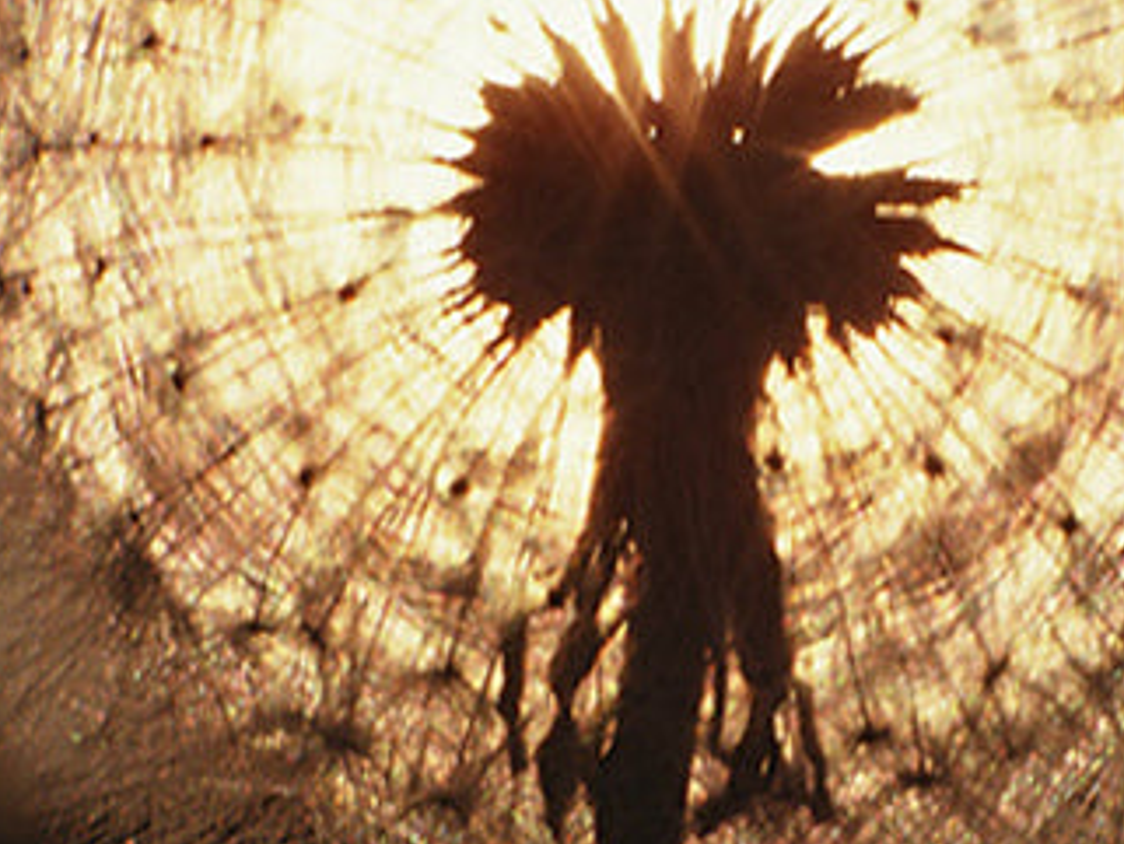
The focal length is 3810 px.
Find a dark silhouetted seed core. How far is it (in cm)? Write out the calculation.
Position in the image: (688, 330)
Endpoints: (688, 29), (702, 814)
Apparent size = √((702 - 688)² + (814 - 29)²) = 785 px
Actual size ≈ 2.2 cm
Depth = focal length × actual size / apparent size = 3810 × 2.2 / 785 = 10.7 cm
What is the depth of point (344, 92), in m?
0.113
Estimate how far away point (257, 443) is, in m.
0.116
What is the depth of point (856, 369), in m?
0.112
